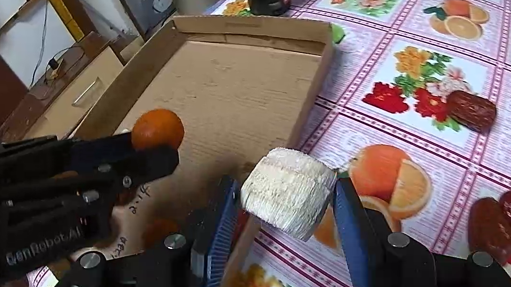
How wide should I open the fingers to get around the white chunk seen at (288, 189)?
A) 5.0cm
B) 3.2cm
B)

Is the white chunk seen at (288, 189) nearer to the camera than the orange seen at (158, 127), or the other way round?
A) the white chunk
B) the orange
A)

